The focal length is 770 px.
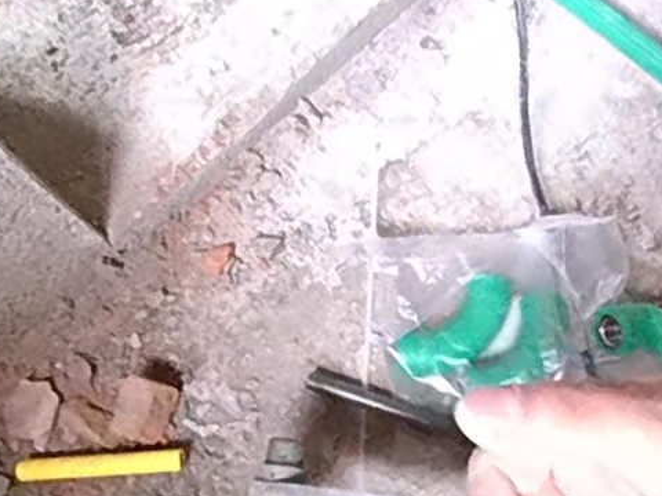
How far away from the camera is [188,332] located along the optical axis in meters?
0.632

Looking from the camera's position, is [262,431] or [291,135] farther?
[291,135]

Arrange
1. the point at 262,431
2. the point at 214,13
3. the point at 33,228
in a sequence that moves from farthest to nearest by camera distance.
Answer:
the point at 214,13 > the point at 262,431 > the point at 33,228

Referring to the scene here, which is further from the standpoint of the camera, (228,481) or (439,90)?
(439,90)

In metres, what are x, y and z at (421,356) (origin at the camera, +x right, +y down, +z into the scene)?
(0.068, 0.082, 0.576)

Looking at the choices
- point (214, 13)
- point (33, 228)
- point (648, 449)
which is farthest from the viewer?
point (214, 13)

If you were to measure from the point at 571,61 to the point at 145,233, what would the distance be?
40.4 centimetres

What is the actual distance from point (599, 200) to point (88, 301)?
43.0 centimetres

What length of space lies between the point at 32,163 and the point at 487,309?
377 mm

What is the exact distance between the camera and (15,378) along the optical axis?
0.611m

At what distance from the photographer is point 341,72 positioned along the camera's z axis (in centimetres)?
68.7

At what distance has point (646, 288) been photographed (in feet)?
2.015

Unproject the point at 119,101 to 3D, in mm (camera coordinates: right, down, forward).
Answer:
(-174, -121, 648)

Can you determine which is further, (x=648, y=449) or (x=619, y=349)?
(x=619, y=349)

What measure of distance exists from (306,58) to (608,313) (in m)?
0.322

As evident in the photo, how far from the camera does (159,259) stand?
2.117 ft

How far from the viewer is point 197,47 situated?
25.94 inches

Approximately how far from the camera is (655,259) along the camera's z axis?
617mm

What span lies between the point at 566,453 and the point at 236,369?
1.448 feet

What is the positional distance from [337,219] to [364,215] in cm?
2.4

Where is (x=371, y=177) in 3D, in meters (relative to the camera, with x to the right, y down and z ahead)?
(0.035, -0.061, 0.661)

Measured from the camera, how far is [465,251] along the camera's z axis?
60.5 cm

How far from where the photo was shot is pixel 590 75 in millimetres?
680
